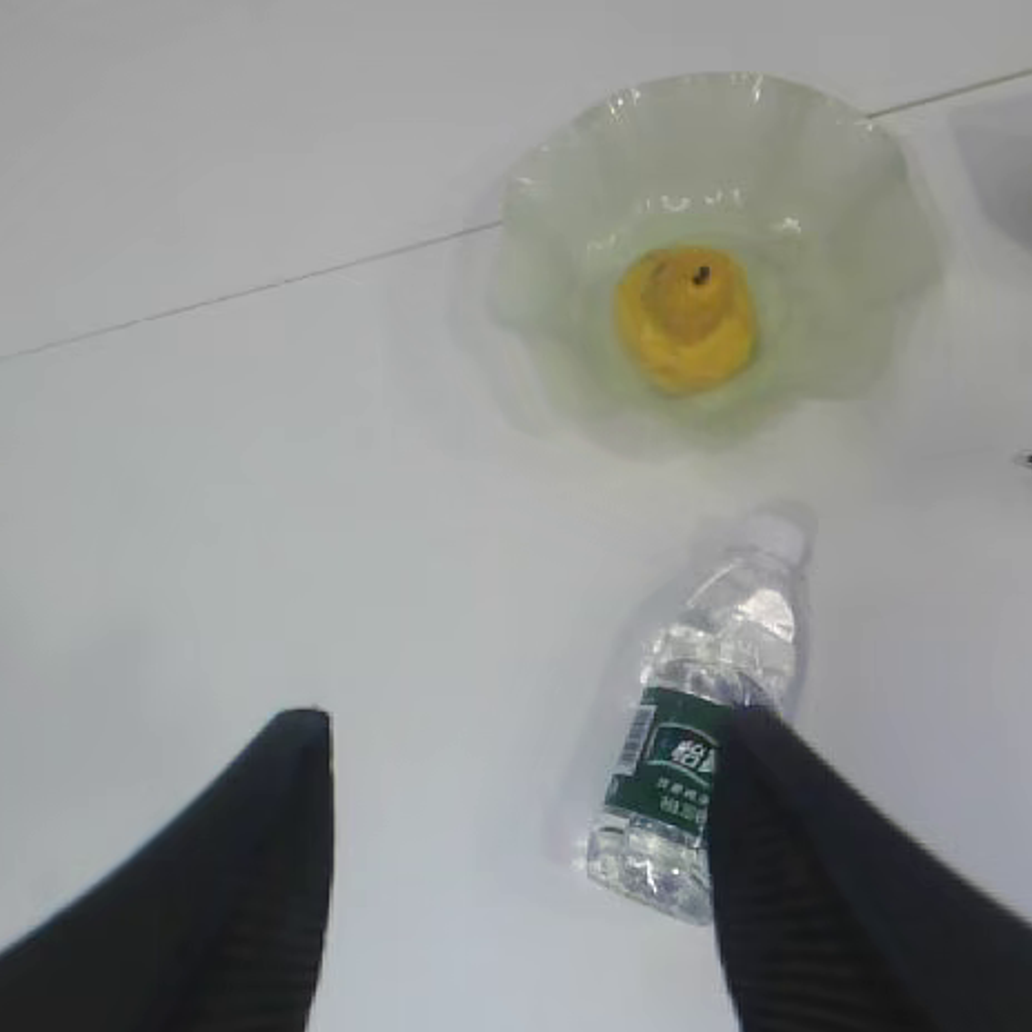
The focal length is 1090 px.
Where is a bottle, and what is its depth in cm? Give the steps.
Pixel: (728, 655)
Edges: (636, 897), (781, 517)
Span in the image = sqrt((781 - 636)^2 + (897 - 517)^2) = 407 px
True span: about 17.8 cm
Distance from the camera = focal length * true span / span in the image = 1090 * 17.8 / 407 = 47.7 cm
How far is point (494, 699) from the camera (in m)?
0.532
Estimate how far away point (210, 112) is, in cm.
71.3
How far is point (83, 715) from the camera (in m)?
0.566
